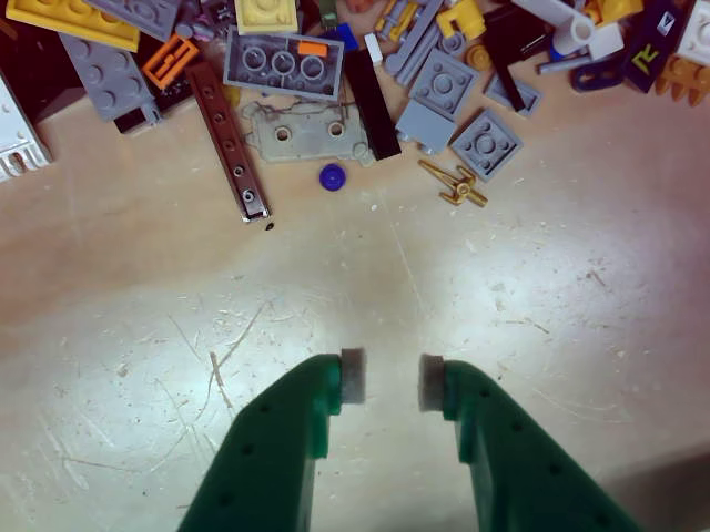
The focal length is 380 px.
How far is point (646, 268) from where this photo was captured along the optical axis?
0.130 meters

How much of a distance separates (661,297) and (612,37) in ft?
0.281

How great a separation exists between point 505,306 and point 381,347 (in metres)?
0.045

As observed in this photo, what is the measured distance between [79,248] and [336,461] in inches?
4.67

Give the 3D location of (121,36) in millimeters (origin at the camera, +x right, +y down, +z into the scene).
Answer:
(-61, -62, 101)

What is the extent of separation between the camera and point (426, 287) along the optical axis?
132 mm

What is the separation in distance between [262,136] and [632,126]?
4.58 inches

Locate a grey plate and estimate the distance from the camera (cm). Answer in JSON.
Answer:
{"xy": [304, 134], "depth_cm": 11.8}

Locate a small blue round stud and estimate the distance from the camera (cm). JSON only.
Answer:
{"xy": [333, 175], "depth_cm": 12.2}

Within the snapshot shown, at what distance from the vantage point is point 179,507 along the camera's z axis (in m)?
0.147

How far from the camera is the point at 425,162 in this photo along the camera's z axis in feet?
0.402

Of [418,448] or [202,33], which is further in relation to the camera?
[418,448]

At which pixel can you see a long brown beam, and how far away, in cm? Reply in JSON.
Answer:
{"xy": [227, 139], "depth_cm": 11.7}

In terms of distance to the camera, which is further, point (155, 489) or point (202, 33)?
point (155, 489)

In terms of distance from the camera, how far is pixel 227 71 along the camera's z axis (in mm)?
107

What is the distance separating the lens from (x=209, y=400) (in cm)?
13.7

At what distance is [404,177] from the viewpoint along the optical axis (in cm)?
12.4

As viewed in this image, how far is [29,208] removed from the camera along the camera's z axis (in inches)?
4.92

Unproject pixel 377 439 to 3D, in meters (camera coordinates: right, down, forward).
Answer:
(0.009, 0.064, 0.146)
